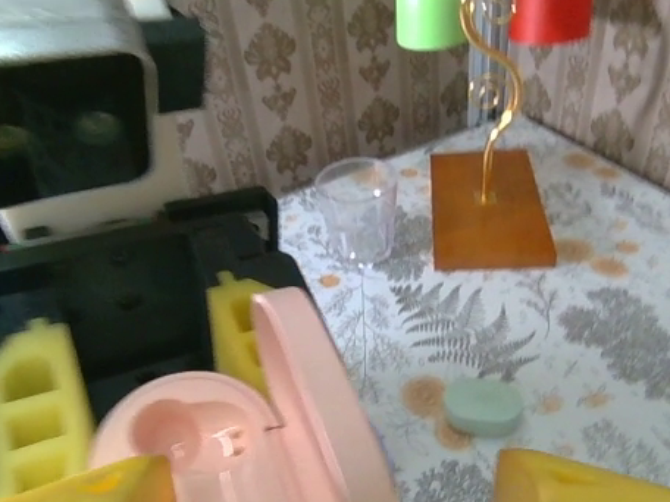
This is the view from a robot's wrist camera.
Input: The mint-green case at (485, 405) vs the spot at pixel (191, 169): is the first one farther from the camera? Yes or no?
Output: No.
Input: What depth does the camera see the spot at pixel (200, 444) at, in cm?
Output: Approximately 12.2 centimetres.
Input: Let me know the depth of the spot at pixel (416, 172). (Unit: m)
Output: Approximately 0.750 metres.
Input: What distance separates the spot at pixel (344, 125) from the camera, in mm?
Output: Approximately 823 millimetres.
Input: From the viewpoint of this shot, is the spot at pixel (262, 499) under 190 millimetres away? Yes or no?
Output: Yes.
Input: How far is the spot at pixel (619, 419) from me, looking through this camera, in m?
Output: Approximately 0.437 metres.
